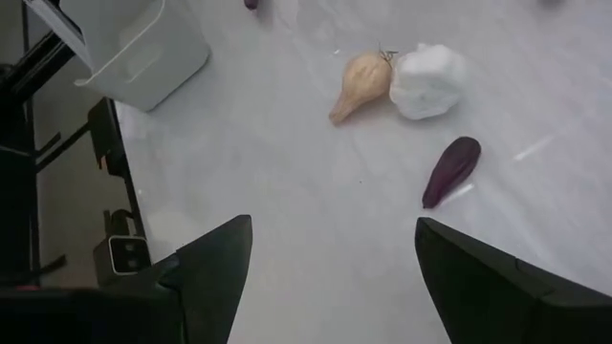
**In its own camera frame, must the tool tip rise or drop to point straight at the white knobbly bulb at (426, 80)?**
up

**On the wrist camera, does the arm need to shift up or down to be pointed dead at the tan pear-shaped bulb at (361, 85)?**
up

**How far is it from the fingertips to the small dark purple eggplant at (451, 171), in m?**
0.150 metres

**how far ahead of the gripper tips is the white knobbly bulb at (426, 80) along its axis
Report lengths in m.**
0.134 metres

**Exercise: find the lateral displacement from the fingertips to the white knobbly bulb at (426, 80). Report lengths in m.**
0.075 metres to the right

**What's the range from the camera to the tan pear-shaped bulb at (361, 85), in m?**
0.256 metres

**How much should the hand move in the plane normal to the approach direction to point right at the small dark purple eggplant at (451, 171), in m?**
0.094 metres to the right; 0.021 metres down

